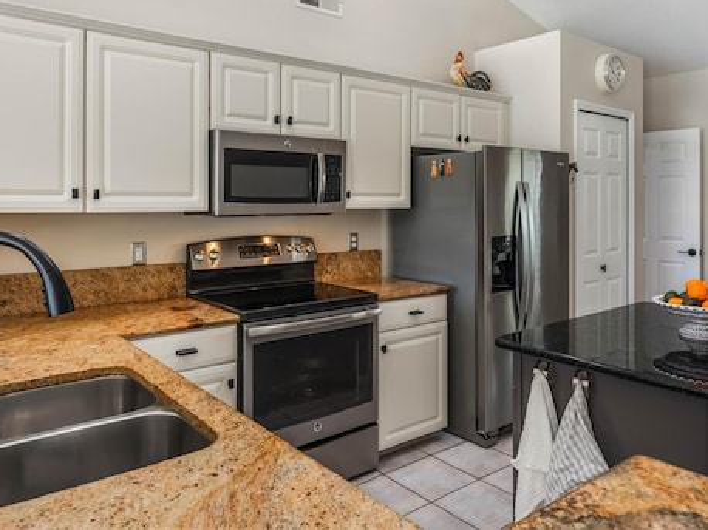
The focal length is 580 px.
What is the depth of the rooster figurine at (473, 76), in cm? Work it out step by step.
Edges: (453, 58), (490, 90)
Actual span ≈ 33.7 cm
Span in pixels = √((490 - 453)² + (90 - 58)²) = 49 px
Depth = focal length × actual span / span in pixels = 580 × 33.7 / 49 = 398.9 cm
